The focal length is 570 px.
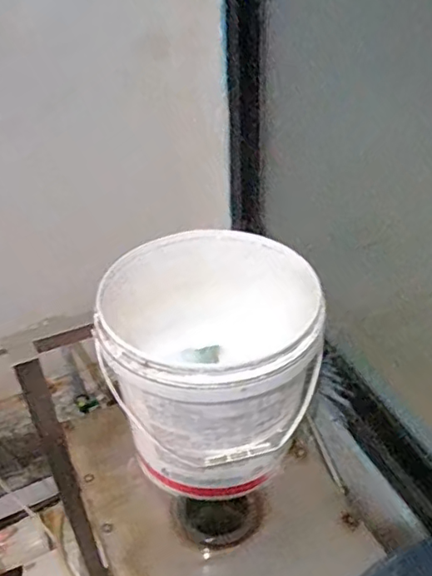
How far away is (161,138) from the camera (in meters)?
1.360

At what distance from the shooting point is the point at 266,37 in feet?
3.135

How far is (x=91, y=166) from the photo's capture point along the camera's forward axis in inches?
51.20

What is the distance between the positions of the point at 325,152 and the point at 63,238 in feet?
1.965

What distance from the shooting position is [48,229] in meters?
1.249

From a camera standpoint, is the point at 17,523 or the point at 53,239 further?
the point at 17,523

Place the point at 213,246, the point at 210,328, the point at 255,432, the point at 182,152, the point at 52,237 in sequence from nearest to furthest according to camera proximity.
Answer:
1. the point at 255,432
2. the point at 213,246
3. the point at 210,328
4. the point at 52,237
5. the point at 182,152

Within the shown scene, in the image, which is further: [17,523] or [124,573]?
[17,523]

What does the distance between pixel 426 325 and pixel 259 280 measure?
273 millimetres

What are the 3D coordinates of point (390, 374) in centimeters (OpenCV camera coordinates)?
(29.0, 14.5, 93.6)

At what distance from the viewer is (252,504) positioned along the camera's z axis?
0.846m

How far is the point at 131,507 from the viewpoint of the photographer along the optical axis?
853mm

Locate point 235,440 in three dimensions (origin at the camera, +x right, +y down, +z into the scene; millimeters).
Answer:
(26, 207, 752)

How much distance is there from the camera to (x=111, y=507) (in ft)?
2.788

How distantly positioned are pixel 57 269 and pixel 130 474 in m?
0.618

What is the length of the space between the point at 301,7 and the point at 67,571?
136.8 centimetres

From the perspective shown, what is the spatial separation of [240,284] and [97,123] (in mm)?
517

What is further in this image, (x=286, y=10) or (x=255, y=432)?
(x=286, y=10)

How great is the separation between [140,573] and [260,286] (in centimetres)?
47.5

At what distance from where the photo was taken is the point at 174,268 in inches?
34.46

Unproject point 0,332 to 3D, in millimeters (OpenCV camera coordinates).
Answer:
(-463, 97, 1216)

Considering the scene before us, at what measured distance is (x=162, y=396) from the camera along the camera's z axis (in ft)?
2.307

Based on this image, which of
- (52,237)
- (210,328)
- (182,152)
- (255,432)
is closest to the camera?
(255,432)
